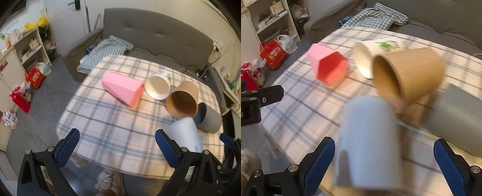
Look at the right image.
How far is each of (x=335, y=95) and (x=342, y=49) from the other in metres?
0.151

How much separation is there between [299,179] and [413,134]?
165mm

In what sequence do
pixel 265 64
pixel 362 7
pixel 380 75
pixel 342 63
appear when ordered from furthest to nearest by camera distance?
1. pixel 265 64
2. pixel 362 7
3. pixel 342 63
4. pixel 380 75

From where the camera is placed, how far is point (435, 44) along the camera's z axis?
31.6 centimetres

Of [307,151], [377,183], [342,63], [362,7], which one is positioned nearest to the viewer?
[377,183]

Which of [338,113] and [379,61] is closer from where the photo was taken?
[379,61]

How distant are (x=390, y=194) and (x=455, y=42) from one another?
0.832 metres

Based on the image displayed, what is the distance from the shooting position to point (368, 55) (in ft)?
0.842

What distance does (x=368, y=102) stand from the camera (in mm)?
157

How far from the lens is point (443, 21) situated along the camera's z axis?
0.669 metres

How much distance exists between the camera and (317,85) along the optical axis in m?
0.284

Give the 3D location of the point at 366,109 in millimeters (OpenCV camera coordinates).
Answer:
(6, 12, 151)

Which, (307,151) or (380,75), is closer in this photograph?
(307,151)

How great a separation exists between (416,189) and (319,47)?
294mm

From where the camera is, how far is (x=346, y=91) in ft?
0.856

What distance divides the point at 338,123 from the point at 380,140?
4.22 inches

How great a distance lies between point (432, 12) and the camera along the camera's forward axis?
0.679 m

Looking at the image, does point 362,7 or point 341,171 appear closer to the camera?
point 341,171

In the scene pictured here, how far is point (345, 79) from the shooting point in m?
0.281

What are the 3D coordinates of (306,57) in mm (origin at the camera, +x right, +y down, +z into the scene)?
(-155, -110, 362)

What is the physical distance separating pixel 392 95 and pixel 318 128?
0.440 feet

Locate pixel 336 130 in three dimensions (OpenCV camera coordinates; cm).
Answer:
(-3.9, 4.9, 21.5)

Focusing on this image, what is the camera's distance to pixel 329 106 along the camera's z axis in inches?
9.68
